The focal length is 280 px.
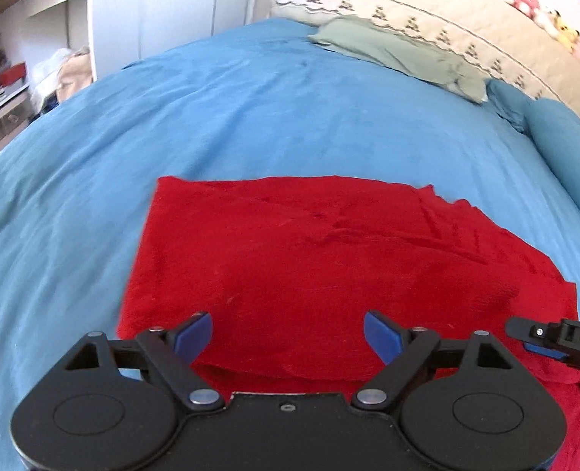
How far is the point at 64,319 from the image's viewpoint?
14.2 cm

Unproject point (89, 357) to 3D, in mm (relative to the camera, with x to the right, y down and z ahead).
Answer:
(-70, 41, 73)

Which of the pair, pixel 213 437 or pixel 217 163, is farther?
pixel 217 163

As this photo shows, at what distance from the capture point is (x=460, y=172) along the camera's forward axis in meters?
0.382

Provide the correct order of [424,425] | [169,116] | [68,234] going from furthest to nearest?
[169,116], [68,234], [424,425]

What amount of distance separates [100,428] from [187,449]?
2.1cm

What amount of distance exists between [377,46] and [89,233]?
38.22 inches

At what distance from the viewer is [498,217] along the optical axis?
32.9cm

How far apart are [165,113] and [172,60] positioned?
0.764 feet

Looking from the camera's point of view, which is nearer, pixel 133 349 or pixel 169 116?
pixel 133 349

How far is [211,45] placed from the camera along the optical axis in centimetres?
56.5

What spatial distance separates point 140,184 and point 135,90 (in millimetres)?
230

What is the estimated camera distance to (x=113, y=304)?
0.160m

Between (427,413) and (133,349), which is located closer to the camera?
(427,413)

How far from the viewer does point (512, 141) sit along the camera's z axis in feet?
2.053

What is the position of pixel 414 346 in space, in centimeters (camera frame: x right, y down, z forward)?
(4.1, 3.6, 8.2)

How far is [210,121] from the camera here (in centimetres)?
32.8

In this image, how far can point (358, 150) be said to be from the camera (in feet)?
1.157

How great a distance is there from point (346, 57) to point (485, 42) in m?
0.819

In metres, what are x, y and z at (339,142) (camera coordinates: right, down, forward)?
(0.064, -0.122, 0.355)

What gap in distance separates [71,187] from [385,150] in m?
0.384

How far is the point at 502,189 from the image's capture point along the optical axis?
15.30 inches

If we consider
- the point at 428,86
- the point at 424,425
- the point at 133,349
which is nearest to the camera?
the point at 424,425
